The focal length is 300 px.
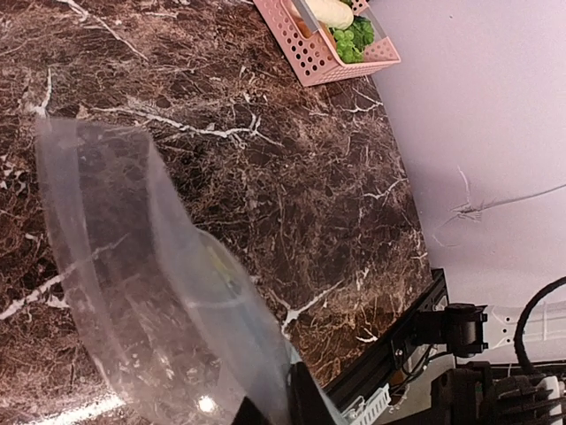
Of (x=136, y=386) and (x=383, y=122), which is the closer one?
(x=136, y=386)

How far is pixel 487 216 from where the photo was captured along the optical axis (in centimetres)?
55.7

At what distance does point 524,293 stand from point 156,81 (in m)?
0.788

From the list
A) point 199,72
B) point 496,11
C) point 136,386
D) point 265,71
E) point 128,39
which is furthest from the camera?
point 496,11

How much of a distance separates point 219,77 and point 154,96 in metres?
0.093

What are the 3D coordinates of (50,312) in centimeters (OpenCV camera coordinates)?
(-17.3, 7.7, 18.1)

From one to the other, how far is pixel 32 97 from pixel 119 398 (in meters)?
0.263

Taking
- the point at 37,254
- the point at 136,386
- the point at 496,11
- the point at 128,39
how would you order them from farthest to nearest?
the point at 496,11, the point at 128,39, the point at 37,254, the point at 136,386

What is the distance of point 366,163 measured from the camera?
1.659 feet

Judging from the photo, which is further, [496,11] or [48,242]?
[496,11]

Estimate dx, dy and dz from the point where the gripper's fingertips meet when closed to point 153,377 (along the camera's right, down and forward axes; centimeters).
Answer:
(-10.6, 8.5, 12.5)

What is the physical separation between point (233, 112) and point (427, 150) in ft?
1.661

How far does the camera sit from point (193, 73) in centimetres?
31.3

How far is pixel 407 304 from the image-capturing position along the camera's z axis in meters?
0.505

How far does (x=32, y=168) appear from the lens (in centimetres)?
19.1

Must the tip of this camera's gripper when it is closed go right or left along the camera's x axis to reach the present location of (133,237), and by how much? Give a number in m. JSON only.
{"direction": "left", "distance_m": 0.123}

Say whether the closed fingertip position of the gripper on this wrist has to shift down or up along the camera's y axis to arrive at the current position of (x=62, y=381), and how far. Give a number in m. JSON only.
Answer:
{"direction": "down", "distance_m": 0.077}

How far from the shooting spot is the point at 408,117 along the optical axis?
0.659 metres

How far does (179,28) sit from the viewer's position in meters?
0.312

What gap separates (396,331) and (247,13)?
56.3cm

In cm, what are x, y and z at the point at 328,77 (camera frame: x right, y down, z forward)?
(8.2, -21.0, 43.4)

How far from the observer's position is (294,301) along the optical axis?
1.111 feet

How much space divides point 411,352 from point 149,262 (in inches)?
18.69

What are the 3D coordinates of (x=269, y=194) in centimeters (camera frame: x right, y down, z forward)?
(-0.7, -2.2, 34.8)

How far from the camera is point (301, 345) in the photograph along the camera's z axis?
33.0 cm

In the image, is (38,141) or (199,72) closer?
(38,141)

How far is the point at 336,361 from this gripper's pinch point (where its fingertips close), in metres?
0.313
